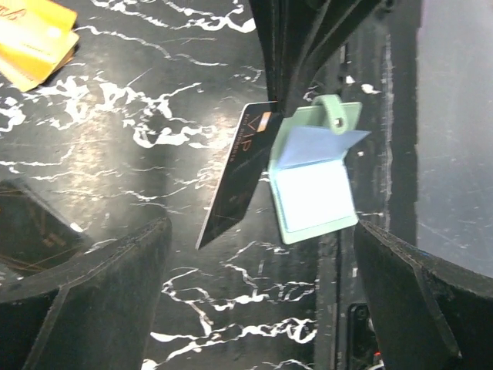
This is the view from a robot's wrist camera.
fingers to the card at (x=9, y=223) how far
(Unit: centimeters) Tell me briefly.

I'd put it at 24.9 cm.

